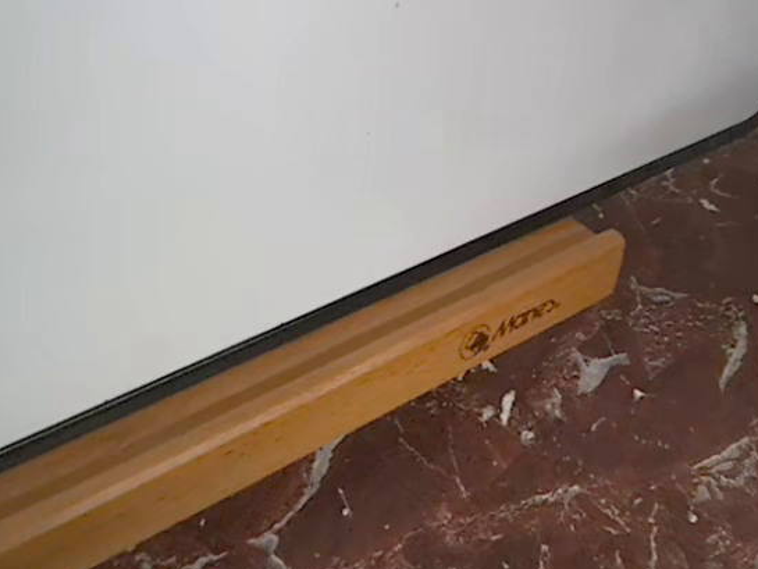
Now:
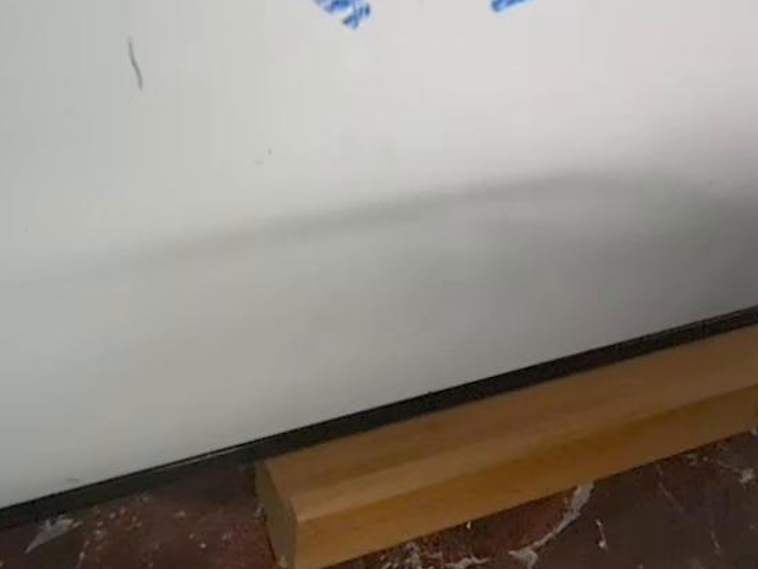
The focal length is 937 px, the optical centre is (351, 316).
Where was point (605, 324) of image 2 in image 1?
[289, 295]
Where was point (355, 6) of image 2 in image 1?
out of view
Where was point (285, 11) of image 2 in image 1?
out of view
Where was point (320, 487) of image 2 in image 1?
out of view
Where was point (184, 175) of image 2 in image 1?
out of view
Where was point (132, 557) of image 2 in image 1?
out of view
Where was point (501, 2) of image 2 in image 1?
out of view
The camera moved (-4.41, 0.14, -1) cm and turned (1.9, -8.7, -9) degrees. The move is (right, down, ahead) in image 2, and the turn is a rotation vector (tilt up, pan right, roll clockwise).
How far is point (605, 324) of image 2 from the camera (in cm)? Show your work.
Match in image 1: (289, 295)
Lens distortion: small
Without the rotation = (289, 295) rotated by (-1.9, 8.7, 9) degrees = (433, 328)
Shift in x = 433 - 605 = -172 px
Pixels from centre = 433 - 351 = 82 px
Depth = (focal length * move right - pixels from centre * move ahead) / shift = (937 * (-4.41) - 82 * (-1)) / (-172) = (-4132.17 - (-82)) / (-172) = -4050.17 / (-172) = 23.5 cm
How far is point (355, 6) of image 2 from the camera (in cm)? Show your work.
Match in image 1: out of view, so can't triangulate
Depth ≈ 16.0 cm
